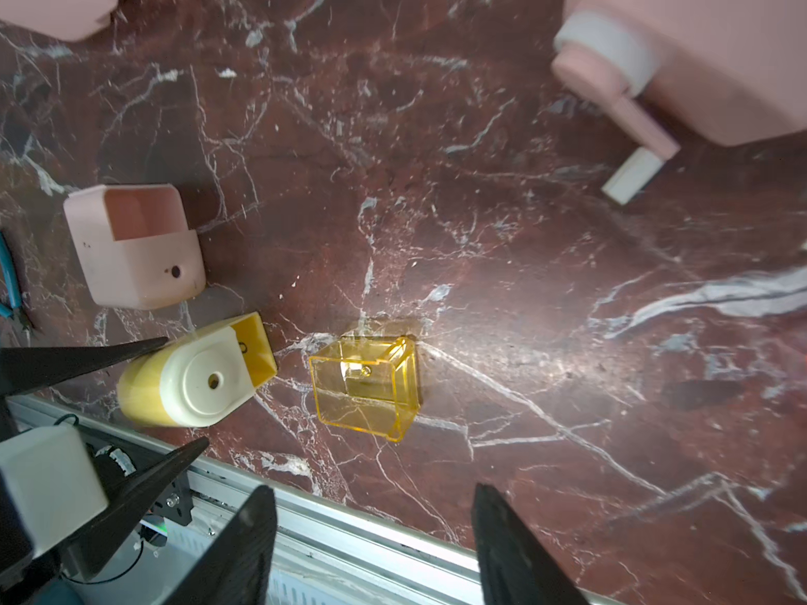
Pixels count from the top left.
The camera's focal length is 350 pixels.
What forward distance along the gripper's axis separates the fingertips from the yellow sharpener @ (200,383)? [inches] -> 3.8 in.
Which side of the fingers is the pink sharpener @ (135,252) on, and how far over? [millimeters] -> 154 mm left.
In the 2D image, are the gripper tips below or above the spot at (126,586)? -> Above.
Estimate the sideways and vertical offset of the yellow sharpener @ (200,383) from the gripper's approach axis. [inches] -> 3.9 in left and 1.5 in down.
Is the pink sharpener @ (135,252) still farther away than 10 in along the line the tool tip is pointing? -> No.
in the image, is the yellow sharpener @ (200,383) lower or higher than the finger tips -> Higher.
